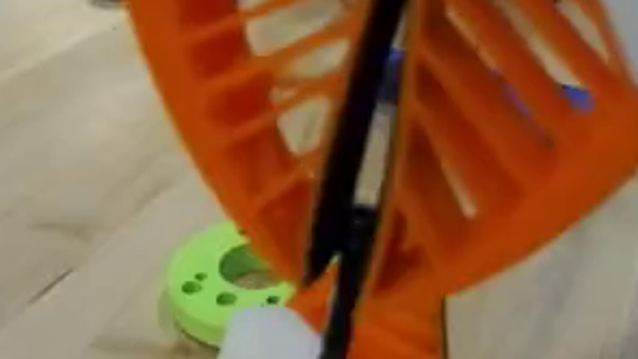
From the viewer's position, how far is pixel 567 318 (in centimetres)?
39.8

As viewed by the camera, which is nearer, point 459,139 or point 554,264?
point 459,139

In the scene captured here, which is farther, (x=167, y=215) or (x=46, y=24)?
(x=46, y=24)

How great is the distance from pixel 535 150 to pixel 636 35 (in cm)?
2.4

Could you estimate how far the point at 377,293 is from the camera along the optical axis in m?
0.134

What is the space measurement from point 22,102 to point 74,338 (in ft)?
0.829

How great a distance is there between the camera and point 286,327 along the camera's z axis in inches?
6.50

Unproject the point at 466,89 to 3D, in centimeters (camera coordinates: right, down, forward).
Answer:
(2.2, -1.3, 11.7)

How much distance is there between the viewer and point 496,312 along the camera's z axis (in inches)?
15.84

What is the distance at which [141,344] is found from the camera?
1.279 ft

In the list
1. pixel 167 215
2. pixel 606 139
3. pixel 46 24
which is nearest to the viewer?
pixel 606 139

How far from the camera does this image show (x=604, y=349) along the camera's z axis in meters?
0.380

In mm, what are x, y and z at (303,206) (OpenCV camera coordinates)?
(-2, 5, 140)

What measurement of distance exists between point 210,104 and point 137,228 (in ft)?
1.133

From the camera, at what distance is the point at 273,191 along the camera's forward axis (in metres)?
0.139

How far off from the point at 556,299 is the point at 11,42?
486 millimetres

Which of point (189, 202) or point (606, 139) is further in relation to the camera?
point (189, 202)

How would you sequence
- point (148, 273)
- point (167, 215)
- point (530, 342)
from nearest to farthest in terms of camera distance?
1. point (530, 342)
2. point (148, 273)
3. point (167, 215)

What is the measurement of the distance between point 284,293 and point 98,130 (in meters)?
0.230

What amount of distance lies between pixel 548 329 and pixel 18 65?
45.1 cm

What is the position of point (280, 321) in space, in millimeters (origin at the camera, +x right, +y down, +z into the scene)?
(-8, 30, 166)

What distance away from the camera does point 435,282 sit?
0.128m

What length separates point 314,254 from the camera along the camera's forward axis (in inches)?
5.38
